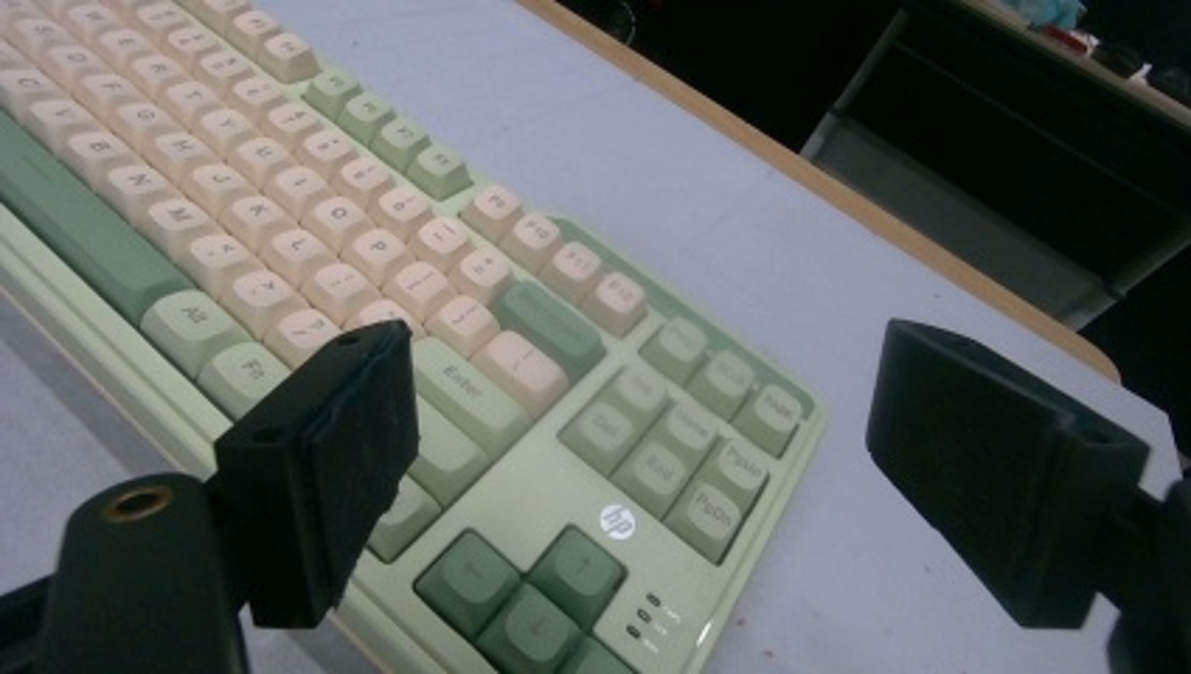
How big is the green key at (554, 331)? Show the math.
Real size ~ 3.7 cm
Edge pixels: (506, 293), (596, 364)
Apparent size = sqrt((596 - 506)**2 + (364 - 293)**2) = 115 px
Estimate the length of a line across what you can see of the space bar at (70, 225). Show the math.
Real size ~ 1.8 cm
Edge pixels: (52, 245), (99, 197)
Apparent size = sqrt((99 - 52)**2 + (245 - 197)**2) = 67 px
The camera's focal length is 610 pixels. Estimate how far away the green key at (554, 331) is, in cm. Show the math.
Depth = focal length * real size / apparent size = 610 * 3.7 / 115 = 19.6 cm
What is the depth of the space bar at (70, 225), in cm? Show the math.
Depth = focal length * real size / apparent size = 610 * 1.8 / 67 = 16.4 cm
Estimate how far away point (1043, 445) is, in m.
0.068
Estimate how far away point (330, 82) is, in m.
0.238
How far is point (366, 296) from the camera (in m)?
0.184
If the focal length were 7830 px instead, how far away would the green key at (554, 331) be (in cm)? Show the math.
Depth = focal length * real size / apparent size = 7830 * 3.7 / 115 = 251.9 cm
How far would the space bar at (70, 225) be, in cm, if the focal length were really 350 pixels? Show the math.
Depth = focal length * real size / apparent size = 350 * 1.8 / 67 = 9.4 cm
